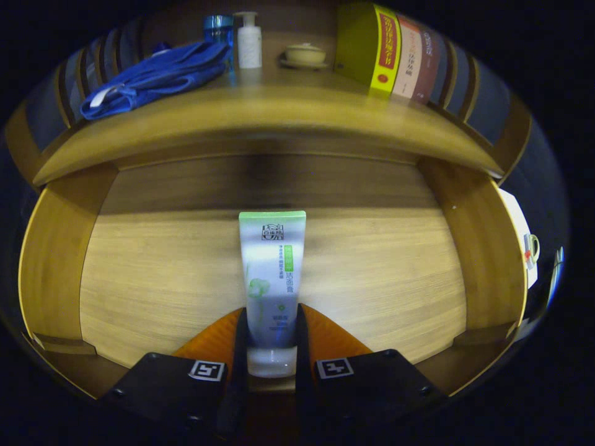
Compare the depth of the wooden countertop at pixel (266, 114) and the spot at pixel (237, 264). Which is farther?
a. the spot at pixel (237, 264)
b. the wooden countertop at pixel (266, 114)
a.

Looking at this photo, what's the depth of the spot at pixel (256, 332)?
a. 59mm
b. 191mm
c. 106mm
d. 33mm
c.

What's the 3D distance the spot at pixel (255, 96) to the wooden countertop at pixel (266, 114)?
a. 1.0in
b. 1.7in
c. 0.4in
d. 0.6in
b.

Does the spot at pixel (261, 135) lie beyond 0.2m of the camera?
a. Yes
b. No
b.

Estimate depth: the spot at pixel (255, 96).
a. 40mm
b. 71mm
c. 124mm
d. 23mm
c.

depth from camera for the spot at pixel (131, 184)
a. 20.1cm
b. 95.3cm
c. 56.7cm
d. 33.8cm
a.

